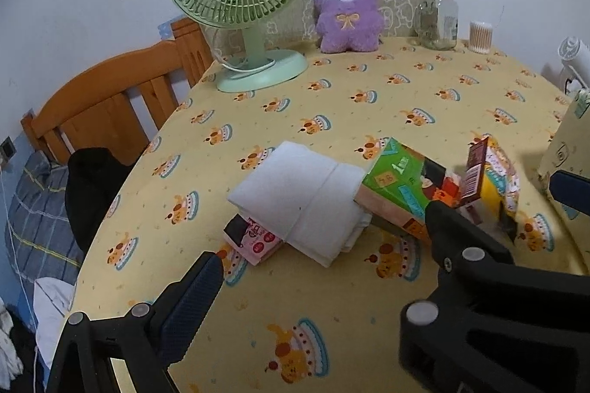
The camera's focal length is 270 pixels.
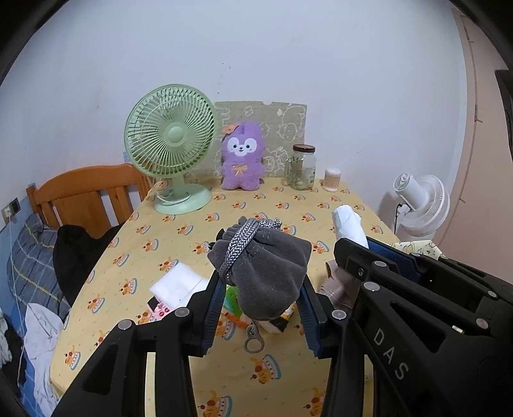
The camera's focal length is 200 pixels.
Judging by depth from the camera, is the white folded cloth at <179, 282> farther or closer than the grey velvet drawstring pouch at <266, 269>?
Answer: farther
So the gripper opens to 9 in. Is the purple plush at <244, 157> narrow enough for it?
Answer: yes
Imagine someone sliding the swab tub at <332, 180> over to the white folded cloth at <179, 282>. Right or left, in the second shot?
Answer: left
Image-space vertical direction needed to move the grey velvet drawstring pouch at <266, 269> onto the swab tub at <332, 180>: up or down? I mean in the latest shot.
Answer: up
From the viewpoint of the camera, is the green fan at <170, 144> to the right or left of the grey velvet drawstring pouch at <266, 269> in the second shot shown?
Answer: left
